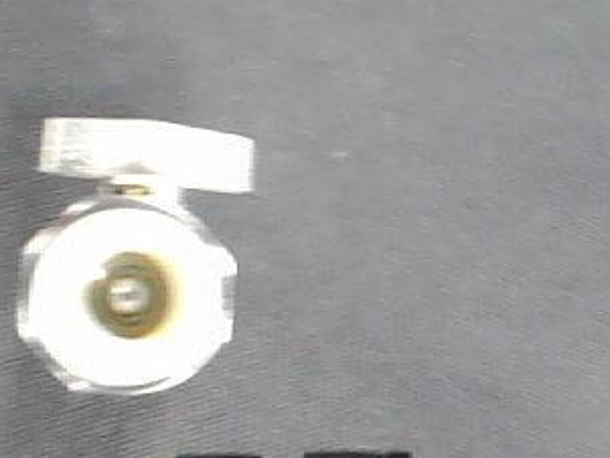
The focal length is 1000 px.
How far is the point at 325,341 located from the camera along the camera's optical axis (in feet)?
0.879

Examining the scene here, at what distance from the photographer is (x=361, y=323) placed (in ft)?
0.886

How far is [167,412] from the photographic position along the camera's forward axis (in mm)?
261

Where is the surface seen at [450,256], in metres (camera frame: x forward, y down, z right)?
(0.276, 0.008, 0.040)

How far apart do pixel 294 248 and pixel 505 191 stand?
6.1 centimetres

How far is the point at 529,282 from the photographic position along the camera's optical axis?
281mm

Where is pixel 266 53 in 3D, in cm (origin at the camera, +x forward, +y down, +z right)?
(27.0, -4.7, -1.0)

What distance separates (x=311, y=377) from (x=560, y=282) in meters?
0.076

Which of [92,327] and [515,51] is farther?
[515,51]

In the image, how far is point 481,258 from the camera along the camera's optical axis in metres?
0.278

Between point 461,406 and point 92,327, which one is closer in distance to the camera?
point 92,327

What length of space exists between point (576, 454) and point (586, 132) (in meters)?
0.090

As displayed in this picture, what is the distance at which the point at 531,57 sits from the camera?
0.285 m

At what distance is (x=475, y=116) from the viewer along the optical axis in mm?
279

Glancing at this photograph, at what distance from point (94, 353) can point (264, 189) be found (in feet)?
0.285

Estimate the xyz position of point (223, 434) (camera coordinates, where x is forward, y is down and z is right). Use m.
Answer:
(0.262, 0.054, -0.021)

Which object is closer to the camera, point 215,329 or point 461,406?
point 215,329

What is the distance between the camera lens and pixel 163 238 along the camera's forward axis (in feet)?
0.629

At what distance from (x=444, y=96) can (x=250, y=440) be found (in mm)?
108

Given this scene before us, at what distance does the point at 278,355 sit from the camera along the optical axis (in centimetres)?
26.6

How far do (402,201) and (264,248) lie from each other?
0.040m
